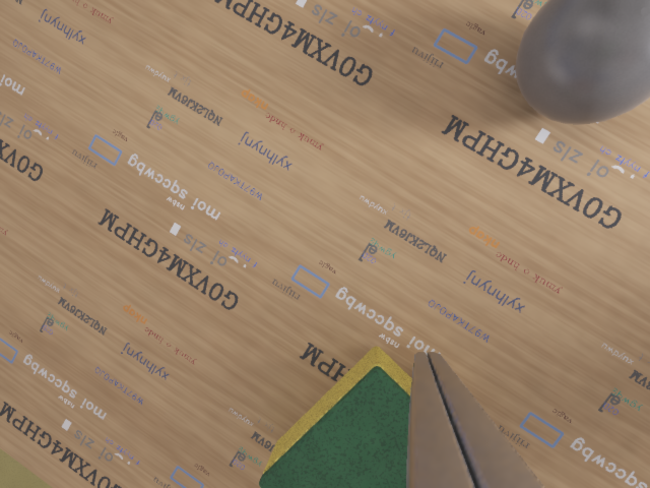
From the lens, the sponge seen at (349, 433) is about 0.177 metres away.
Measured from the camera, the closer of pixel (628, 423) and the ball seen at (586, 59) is the ball seen at (586, 59).
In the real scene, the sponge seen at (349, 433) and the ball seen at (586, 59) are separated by 0.192 metres, point to point.
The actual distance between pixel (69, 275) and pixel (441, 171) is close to 0.242 metres.
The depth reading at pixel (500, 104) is 0.194 metres.
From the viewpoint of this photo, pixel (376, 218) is 0.206 metres away.
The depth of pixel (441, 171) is 0.200 metres.
